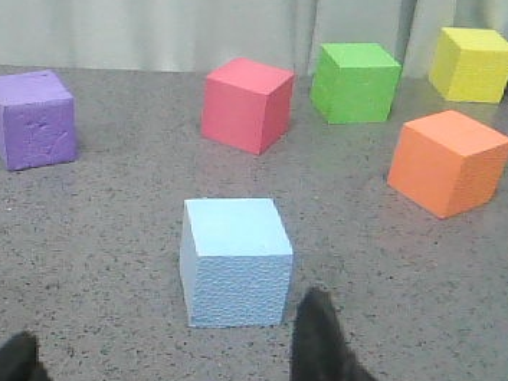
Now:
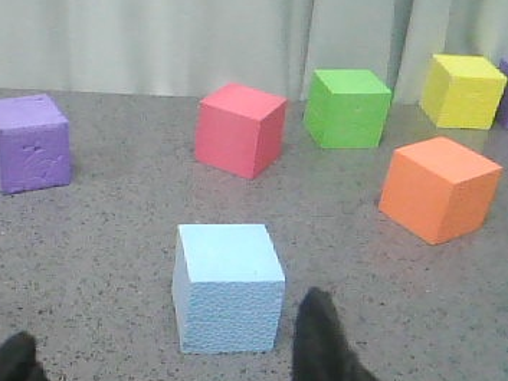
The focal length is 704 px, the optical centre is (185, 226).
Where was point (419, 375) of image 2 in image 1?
[428, 348]
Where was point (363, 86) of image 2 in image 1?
[371, 60]
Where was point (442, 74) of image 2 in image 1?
[451, 47]
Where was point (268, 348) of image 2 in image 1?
[276, 322]
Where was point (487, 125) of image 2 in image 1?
[497, 99]
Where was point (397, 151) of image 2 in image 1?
[406, 125]
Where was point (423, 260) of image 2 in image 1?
[432, 234]
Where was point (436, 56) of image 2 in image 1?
[445, 30]
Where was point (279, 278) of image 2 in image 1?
[287, 252]
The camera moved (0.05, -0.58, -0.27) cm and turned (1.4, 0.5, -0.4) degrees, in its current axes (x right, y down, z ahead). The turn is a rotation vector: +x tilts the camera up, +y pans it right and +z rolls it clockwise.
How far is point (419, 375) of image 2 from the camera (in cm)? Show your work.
Same point in image 1: (428, 348)
Lens distortion: small
With the camera's turn undone = (428, 348) rotated by (-1.4, -0.5, 0.4) degrees = (421, 367)
Parallax in y = 367 - 375 = -8 px, too small to triangulate
Estimated depth ≈ 44.4 cm
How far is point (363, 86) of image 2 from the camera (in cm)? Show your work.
Same point in image 1: (371, 60)
Lens distortion: small
With the camera's turn undone = (371, 60) rotated by (-1.4, -0.5, 0.4) degrees = (365, 80)
Parallax in y = 80 - 86 = -6 px, too small to triangulate
Estimated depth ≈ 68.0 cm
